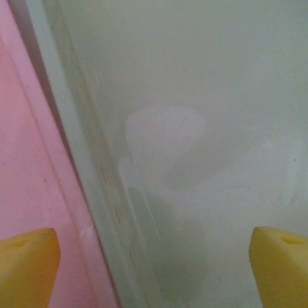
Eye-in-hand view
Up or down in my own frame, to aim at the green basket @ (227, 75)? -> up
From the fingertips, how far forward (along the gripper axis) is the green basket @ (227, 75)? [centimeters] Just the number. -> 11.4
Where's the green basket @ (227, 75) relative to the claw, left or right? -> right
